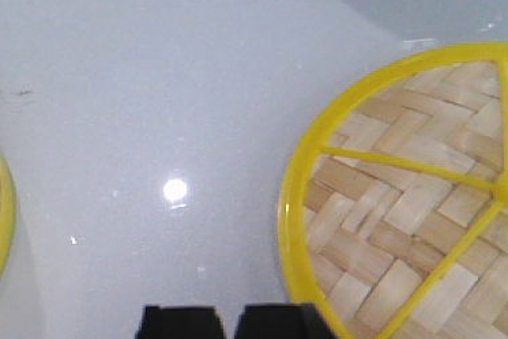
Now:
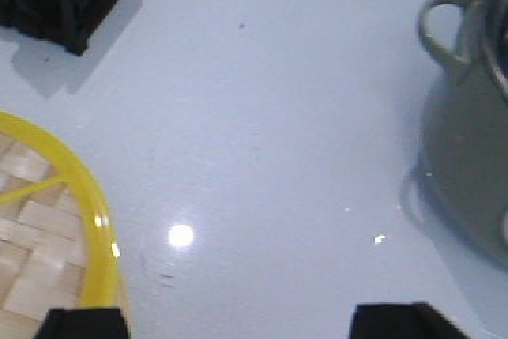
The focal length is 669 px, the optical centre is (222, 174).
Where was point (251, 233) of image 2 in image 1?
[103, 25]
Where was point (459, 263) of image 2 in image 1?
out of view
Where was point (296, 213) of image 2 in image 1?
out of view
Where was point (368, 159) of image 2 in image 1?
out of view
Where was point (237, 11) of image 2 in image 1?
out of view
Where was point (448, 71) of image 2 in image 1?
out of view
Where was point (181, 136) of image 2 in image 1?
out of view
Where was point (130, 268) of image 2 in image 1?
out of view
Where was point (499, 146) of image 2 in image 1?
out of view
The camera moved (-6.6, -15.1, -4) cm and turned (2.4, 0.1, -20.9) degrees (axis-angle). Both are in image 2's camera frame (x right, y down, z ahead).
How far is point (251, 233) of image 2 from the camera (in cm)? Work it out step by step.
In image 1: (103, 25)
Lens distortion: small
Without the rotation = (103, 25) rotated by (-2.4, -0.1, 20.9) degrees = (158, 21)
Parallax in y = 21 - 233 = -212 px
Pixels from centre = 21 - 174 = -153 px
Depth = (focal length * move down - pixels from centre * move ahead) / parallax = (669 * (-15.1) - (-153) * (-4)) / (-212) = (-10101.9 - 612) / (-212) = -10713.9 / (-212) = 50.5 cm
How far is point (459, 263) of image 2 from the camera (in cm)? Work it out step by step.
In image 1: out of view, so can't triangulate
Depth ~ 50.3 cm
